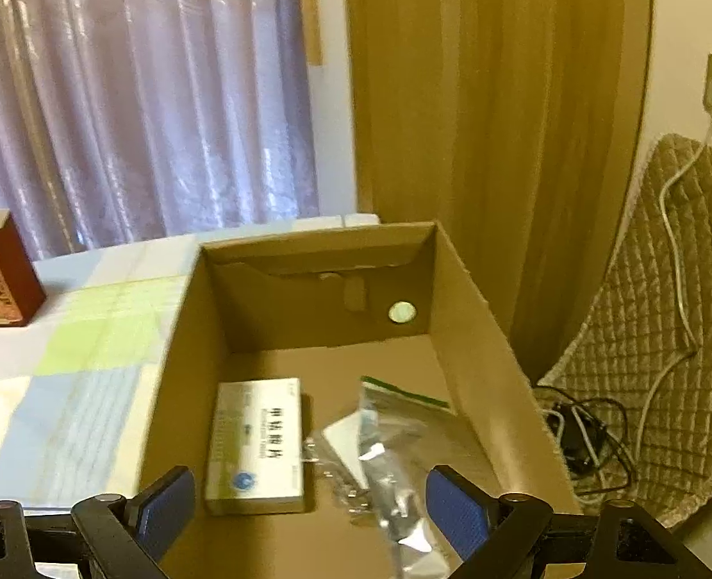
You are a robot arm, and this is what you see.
Check if pixel [71, 285] is closer to camera than pixel [241, 564]. Answer yes or no.
Answer:
no
Which has the larger distance to the camera, pixel [96, 60] or pixel [122, 256]?
Answer:
pixel [96, 60]
Is pixel [252, 23] less than 60 cm from the camera? Answer yes or no.
Answer:
no
How far does the camera sit from pixel [557, 475]?
Answer:
21 cm
From the camera, how far is pixel [462, 52]?
Answer:
60 cm
If you measured straight from pixel [241, 564] to pixel [122, 256] with a ruler, what would you get?
Answer:
51 cm
